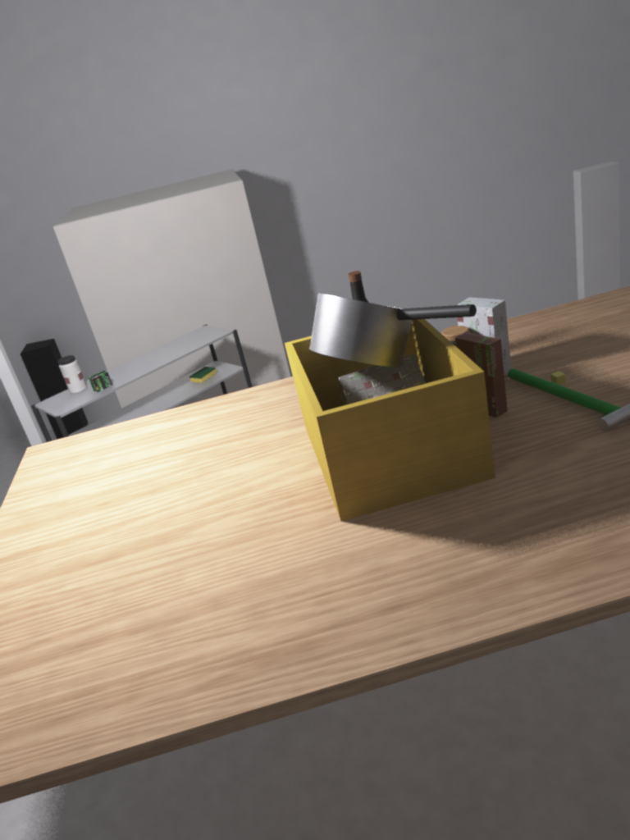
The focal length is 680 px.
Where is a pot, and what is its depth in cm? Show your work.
Pixel: (371, 328)
Edge pixels: (390, 366), (394, 307)
Apparent span = sqrt((394 - 390)**2 + (366 - 307)**2) = 59 px
True span ~ 11.5 cm
Depth = focal length * true span / apparent span = 680 * 11.5 / 59 = 132.5 cm
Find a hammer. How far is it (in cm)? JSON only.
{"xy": [577, 398], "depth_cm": 142.8}
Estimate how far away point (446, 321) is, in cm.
406.2
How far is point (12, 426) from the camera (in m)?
4.440
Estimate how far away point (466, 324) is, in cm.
161.2
